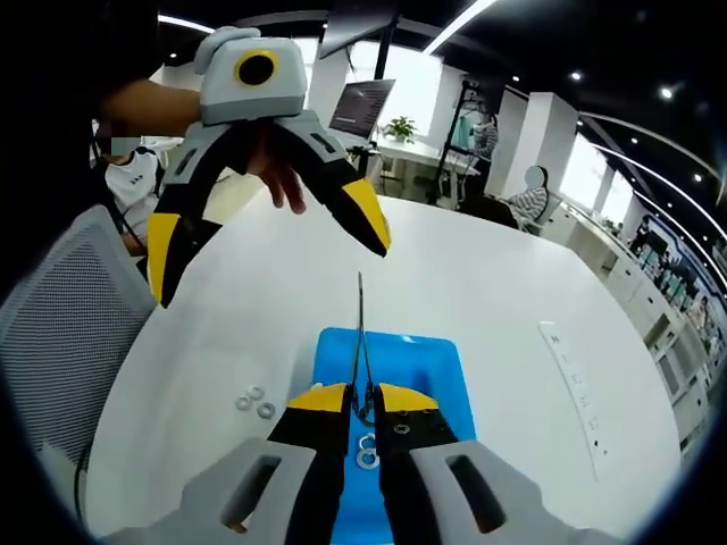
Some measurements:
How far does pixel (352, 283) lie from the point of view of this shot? 332 millimeters
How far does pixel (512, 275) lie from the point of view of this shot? 441 millimeters
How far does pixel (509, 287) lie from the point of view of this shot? 399 millimeters
